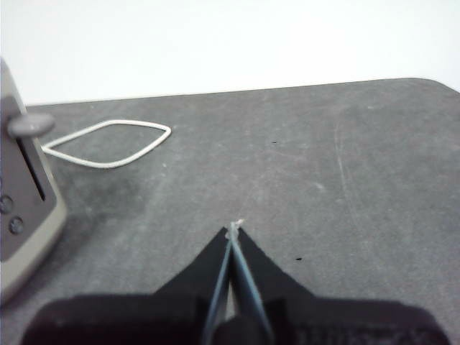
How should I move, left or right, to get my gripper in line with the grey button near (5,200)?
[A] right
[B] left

[B] left

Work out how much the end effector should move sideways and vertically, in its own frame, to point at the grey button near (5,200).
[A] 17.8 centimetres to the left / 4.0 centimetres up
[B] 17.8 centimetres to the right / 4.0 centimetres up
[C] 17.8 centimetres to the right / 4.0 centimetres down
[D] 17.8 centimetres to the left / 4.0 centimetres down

[D] 17.8 centimetres to the left / 4.0 centimetres down

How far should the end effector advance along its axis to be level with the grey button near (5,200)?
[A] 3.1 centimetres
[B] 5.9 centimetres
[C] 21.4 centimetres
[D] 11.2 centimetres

[D] 11.2 centimetres

